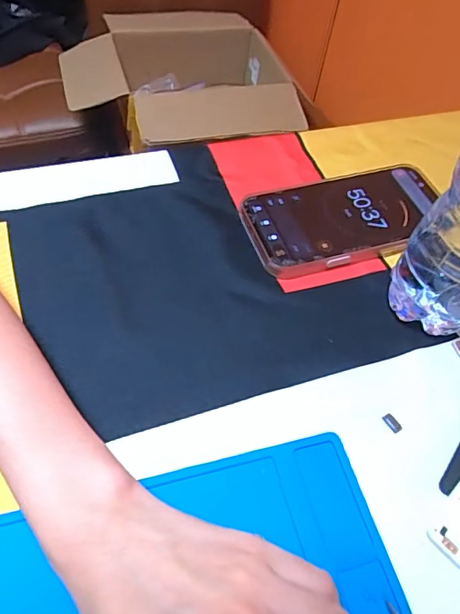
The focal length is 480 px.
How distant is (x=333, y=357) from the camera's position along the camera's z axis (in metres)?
0.318

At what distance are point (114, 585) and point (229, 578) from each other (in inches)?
1.89

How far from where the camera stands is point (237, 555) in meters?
0.207

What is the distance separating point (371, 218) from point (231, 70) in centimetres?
75.3

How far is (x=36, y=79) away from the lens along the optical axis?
3.348ft

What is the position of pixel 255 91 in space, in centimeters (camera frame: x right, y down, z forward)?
(4.5, -37.6, 84.3)

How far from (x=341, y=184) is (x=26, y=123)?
0.784 m

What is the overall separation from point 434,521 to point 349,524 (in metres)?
0.047

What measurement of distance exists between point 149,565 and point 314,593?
70 millimetres

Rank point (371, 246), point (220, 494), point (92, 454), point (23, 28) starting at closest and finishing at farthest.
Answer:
point (92, 454)
point (220, 494)
point (371, 246)
point (23, 28)

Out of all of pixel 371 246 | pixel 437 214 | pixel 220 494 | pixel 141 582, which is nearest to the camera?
pixel 141 582

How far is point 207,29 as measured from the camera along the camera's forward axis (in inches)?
37.46

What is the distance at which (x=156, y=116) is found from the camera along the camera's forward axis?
834 mm

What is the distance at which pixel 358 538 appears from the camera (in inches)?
10.04

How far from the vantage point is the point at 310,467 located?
0.274m

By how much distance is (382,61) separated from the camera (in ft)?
3.290

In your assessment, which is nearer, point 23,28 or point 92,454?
point 92,454

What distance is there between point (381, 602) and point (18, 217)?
0.343m

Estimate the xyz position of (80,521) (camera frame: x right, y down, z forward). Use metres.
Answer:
(-0.066, 0.095, 0.214)

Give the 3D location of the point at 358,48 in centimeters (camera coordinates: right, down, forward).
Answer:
(26.1, -52.5, 98.3)

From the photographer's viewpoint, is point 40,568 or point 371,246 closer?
point 40,568

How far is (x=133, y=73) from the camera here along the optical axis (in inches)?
38.77

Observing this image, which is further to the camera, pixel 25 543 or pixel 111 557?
pixel 25 543
